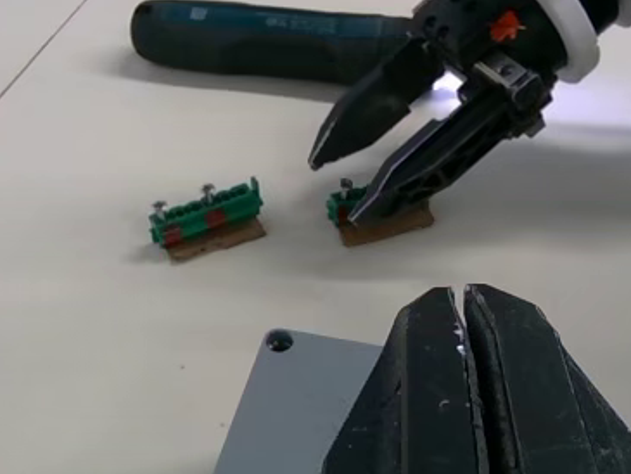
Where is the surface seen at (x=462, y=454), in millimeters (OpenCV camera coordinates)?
(13, 20, 61)

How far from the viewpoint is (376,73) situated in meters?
0.297

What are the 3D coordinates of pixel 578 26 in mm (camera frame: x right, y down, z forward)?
(104, -84, 260)

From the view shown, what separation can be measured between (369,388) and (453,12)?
226 mm

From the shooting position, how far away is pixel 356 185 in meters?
0.325

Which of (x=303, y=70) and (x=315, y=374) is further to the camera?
(x=303, y=70)

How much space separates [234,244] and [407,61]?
0.109m

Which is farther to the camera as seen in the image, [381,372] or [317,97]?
[317,97]

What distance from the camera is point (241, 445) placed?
171 mm

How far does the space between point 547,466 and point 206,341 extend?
214 millimetres

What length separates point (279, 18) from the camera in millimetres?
377

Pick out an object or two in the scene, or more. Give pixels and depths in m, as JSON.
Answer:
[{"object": "electric screwdriver", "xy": [272, 30], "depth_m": 0.375}]

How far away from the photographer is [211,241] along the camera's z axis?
0.296m

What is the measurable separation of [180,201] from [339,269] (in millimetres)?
84

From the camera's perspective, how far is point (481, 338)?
0.252ft

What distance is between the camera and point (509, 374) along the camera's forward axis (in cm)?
6.8

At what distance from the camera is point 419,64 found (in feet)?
0.964

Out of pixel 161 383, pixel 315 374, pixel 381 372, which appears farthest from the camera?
pixel 161 383
